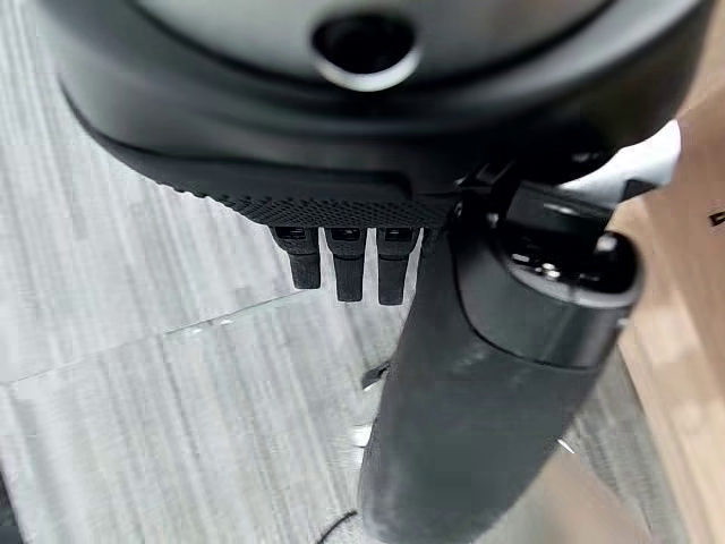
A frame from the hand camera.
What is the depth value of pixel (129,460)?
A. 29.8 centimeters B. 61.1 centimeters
B
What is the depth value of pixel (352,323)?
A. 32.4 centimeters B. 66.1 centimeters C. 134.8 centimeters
B
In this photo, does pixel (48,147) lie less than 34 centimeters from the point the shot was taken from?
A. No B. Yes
A
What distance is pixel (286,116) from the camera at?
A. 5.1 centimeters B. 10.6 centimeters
A
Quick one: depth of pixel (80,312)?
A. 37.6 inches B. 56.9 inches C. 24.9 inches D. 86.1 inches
C
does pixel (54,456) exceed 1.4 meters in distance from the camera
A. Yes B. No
B
